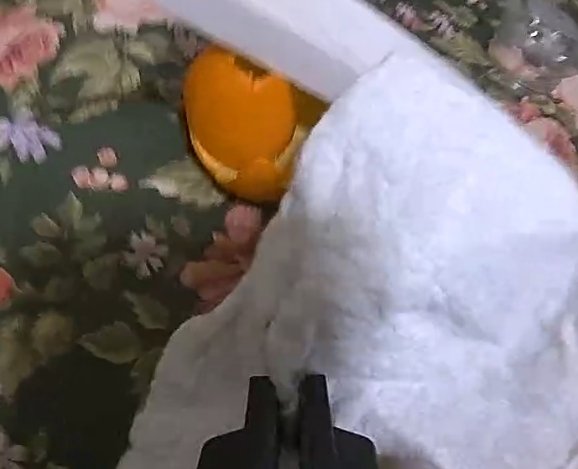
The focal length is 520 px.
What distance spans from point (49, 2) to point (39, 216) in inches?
4.50

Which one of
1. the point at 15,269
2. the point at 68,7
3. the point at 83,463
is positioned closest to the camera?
the point at 83,463

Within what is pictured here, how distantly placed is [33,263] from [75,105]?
63 mm

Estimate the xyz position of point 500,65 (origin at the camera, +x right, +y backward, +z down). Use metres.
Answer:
(0.112, -0.248, -0.091)

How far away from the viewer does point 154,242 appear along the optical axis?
0.489ft

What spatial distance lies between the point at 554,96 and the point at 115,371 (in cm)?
25.3

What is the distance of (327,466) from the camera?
0.283ft

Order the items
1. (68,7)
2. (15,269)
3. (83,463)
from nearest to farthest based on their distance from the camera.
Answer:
(83,463) < (15,269) < (68,7)

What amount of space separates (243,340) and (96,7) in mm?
162

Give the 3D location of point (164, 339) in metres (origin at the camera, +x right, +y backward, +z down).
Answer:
(-0.034, -0.135, 0.028)

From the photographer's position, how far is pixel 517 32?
26.4 cm

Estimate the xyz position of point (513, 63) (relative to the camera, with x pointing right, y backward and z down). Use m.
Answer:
(0.123, -0.253, -0.095)

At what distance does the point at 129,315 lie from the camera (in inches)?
5.36

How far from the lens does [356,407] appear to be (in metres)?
0.114

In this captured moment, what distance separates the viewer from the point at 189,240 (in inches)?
5.99

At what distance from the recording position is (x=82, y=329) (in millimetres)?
131

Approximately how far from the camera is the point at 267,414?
10.2 centimetres

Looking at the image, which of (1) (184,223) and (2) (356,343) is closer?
(2) (356,343)

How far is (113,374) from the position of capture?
12.7cm

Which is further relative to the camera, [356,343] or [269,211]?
[269,211]

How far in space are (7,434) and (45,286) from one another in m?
0.043

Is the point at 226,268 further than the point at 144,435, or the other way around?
the point at 226,268

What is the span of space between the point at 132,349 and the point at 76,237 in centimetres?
3.8
